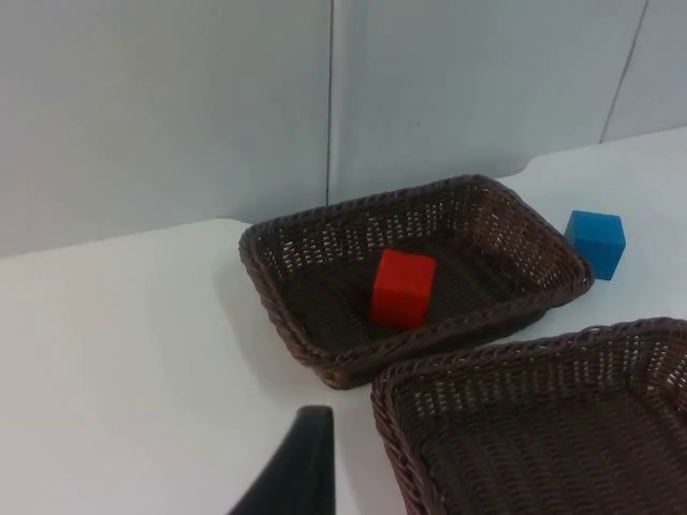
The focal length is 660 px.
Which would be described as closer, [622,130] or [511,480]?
[511,480]

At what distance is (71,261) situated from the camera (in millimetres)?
665

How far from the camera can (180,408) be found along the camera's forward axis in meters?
0.539

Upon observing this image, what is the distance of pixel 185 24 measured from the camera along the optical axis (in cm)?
58.0

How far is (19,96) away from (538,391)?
49.9 centimetres

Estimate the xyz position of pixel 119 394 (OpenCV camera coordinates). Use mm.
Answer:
(-188, 102, 546)

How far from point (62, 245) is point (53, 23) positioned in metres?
0.229

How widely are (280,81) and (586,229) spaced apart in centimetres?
34.1

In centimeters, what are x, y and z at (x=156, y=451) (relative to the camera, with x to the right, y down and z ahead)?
(-14.7, 13.8, 50.8)

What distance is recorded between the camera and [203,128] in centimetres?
65.2

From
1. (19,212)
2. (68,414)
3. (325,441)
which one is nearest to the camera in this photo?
(325,441)

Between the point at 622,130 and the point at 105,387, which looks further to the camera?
the point at 622,130

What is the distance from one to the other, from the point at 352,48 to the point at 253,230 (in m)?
0.211

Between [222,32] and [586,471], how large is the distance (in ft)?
1.572

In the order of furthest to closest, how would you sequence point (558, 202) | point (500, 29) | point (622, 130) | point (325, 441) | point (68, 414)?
point (622, 130) → point (558, 202) → point (500, 29) → point (68, 414) → point (325, 441)

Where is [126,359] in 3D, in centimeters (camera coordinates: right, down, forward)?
(-19.2, 7.7, 57.3)

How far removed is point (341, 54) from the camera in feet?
2.160

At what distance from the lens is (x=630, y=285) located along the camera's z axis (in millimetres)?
685

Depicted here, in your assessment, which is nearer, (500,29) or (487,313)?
(487,313)

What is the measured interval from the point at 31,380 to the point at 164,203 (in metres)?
0.225

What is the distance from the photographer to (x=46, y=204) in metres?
0.639

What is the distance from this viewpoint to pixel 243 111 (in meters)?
0.657

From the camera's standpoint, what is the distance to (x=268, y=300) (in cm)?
54.1
